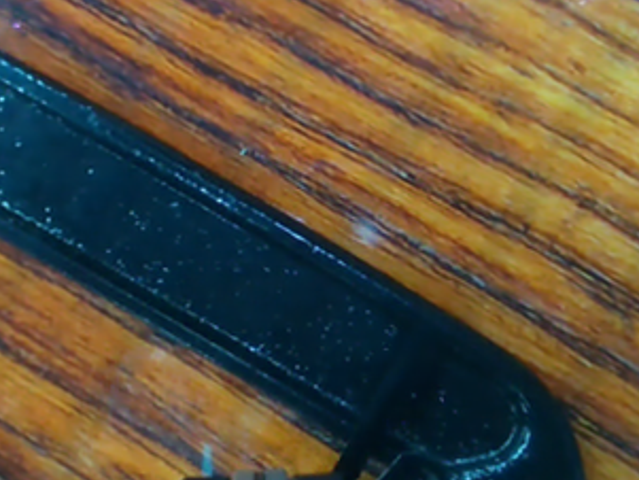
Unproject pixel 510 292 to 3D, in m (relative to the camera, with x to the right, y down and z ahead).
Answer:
(0.055, 0.015, 0.281)

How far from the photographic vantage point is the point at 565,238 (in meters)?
0.281

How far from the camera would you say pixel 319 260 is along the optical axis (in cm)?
27.0

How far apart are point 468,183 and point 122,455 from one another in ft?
0.427

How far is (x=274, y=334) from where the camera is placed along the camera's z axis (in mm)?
271

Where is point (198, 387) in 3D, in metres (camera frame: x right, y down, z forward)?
(-0.036, 0.044, 0.284)

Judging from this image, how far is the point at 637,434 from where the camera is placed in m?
0.283

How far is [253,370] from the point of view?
0.268m

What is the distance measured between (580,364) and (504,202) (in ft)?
0.169

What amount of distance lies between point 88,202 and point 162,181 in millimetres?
22

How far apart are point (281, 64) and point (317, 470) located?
120 mm

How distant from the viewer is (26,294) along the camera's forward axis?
28.3 centimetres

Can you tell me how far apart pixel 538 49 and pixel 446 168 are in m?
0.043

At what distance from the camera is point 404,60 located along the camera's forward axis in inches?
10.96

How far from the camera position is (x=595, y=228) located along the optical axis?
28.1 centimetres

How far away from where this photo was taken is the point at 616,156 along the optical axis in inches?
11.01

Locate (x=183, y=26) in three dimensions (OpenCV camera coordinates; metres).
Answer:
(-0.040, -0.063, 0.279)

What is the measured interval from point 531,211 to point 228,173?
89 millimetres
